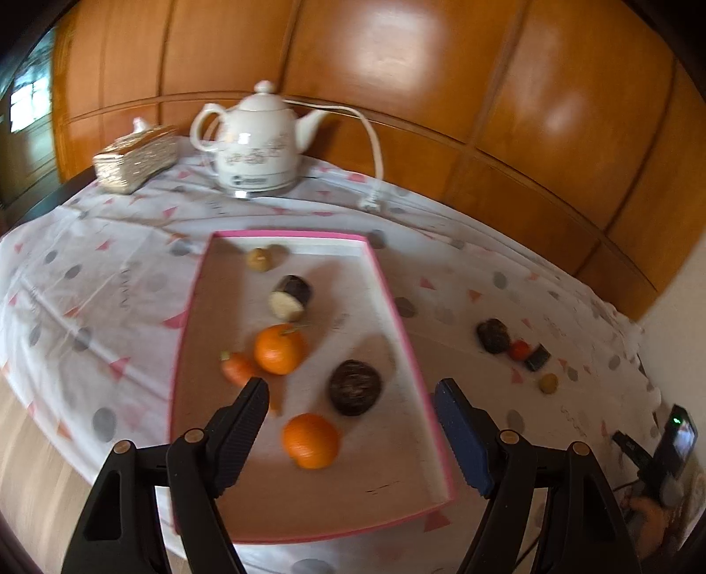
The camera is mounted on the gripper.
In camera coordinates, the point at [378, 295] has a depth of 11.1 in.
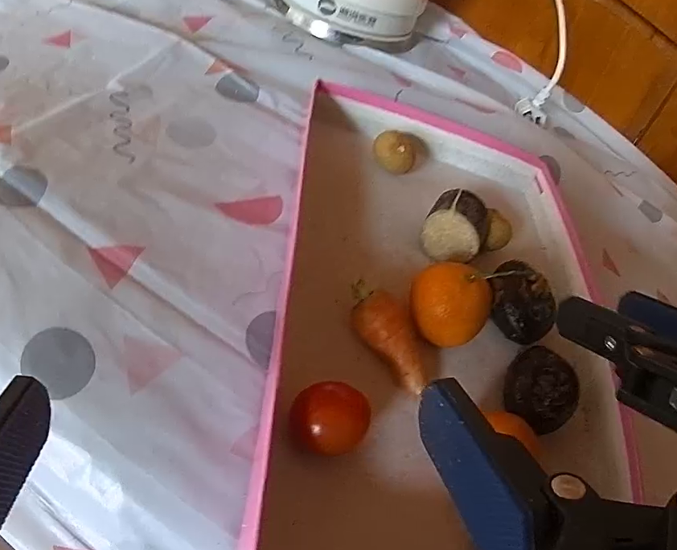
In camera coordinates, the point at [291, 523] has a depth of 6.5 in.
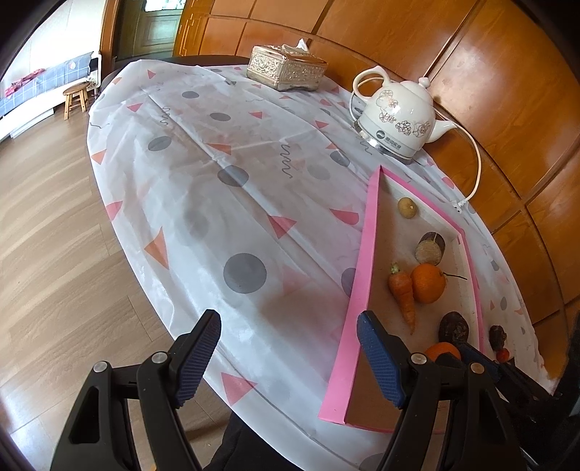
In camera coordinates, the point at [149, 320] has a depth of 21.9 in.
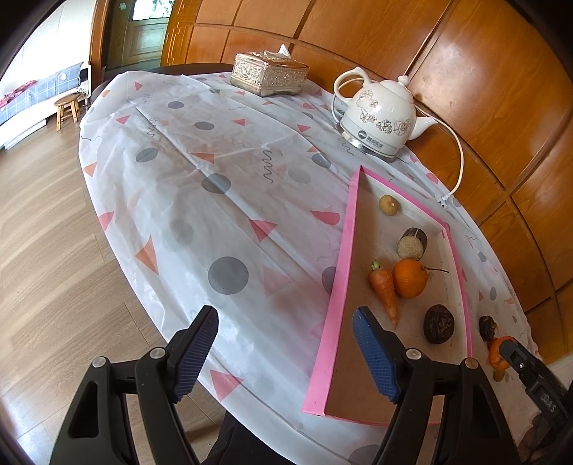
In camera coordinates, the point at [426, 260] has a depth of 10.4 in.
